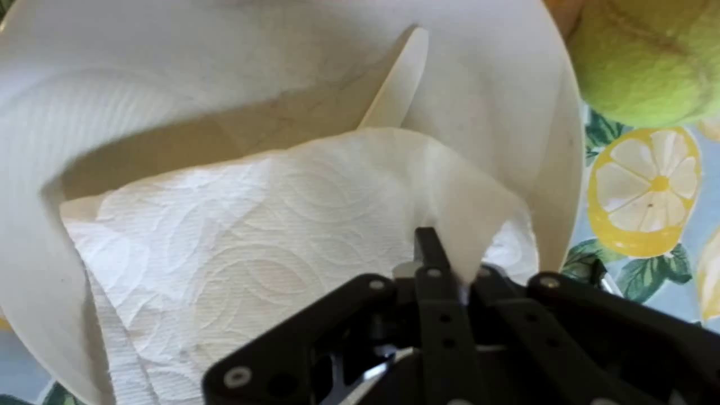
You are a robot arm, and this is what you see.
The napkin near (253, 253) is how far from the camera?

approx. 16.0 cm

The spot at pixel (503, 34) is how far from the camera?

approx. 16.5 cm

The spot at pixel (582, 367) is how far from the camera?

approx. 7.9 cm

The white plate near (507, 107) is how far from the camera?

approx. 17.7 cm

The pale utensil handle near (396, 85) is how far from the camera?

approx. 17.0 cm

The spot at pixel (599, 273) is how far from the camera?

approx. 23.1 cm

